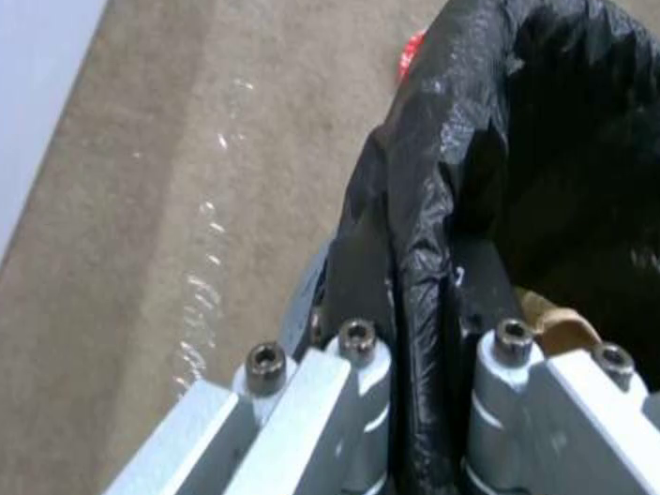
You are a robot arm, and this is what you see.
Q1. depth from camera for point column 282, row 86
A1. 68.9 cm from the camera.

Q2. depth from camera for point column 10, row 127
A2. 48.0 cm from the camera.

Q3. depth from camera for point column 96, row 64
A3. 63.0 cm from the camera.

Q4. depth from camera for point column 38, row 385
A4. 47.2 cm from the camera.

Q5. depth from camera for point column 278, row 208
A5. 60.8 cm from the camera.

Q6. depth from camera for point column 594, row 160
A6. 18.3 cm from the camera.

